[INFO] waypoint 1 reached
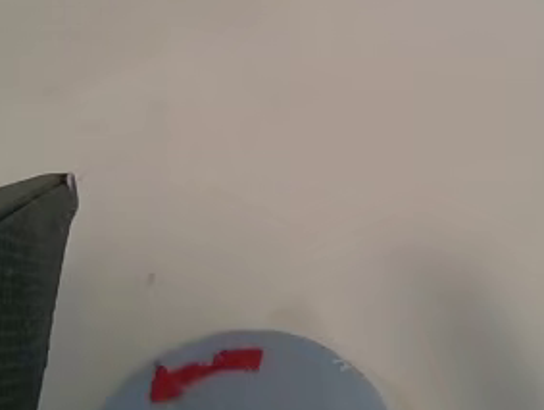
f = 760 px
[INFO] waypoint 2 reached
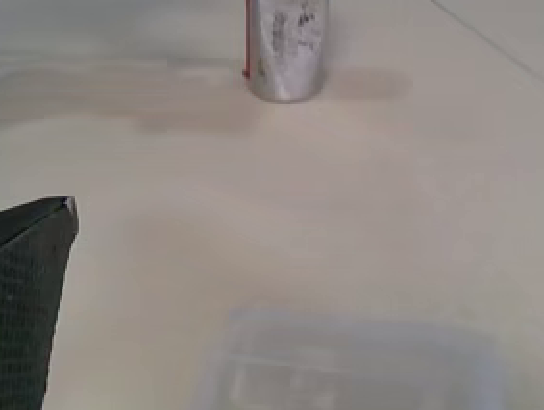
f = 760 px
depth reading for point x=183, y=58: 54 centimeters
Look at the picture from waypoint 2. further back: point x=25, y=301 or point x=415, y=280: point x=415, y=280
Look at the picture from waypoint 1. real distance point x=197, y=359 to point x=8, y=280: 5 centimeters
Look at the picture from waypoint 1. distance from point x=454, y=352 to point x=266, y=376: 4 centimeters
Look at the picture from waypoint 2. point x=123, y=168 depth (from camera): 43 centimeters
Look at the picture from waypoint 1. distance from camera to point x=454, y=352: 14 centimeters
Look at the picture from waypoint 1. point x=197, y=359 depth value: 13 centimeters
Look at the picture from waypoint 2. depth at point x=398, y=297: 34 centimeters
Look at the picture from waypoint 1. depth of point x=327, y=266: 16 centimeters
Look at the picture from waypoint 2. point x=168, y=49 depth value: 56 centimeters
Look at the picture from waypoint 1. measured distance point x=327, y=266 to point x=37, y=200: 8 centimeters
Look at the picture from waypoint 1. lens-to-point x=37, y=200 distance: 9 centimeters
